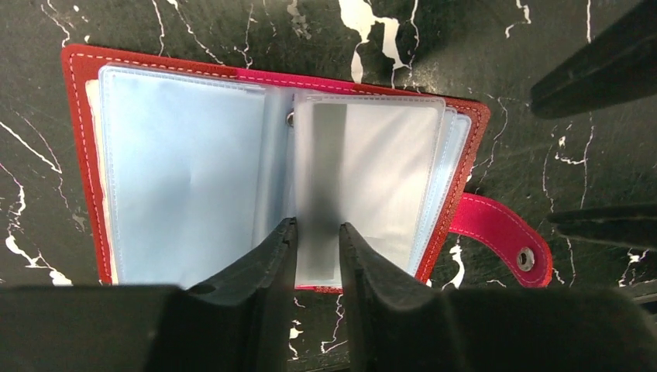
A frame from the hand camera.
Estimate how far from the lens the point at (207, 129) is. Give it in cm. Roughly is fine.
Roughly 13 cm
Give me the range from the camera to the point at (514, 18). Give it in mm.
Roughly 124 mm
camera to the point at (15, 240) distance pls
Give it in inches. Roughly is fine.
Roughly 6 in
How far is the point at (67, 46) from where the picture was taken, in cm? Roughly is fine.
Roughly 12 cm
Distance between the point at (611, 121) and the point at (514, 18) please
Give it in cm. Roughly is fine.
Roughly 7 cm
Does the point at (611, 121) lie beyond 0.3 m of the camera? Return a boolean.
False
